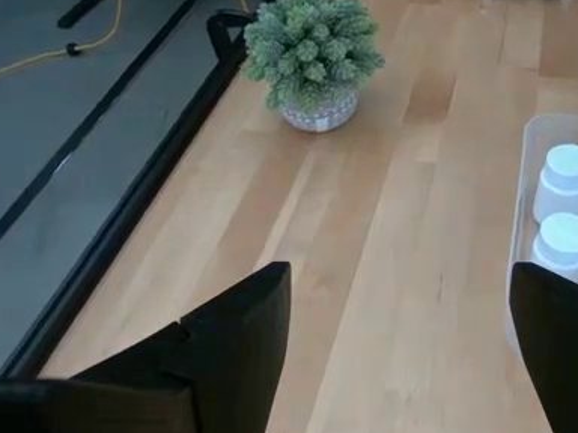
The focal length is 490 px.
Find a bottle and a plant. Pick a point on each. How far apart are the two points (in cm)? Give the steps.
Bottle: at (569, 158), depth ~ 40.2 cm
Plant: at (315, 57), depth ~ 49.3 cm
Difference in the image plane ~ 24.2 cm
Depth difference = 49.3 - 40.2 = 9.1 cm
Straight-line distance = sqrt(difference in the image plane**2 + depth difference**2) = sqrt(24.2**2 + 9.1**2) = 25.9 cm
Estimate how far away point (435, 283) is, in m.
0.431
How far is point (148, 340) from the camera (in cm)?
6.9
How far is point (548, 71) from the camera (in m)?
0.595
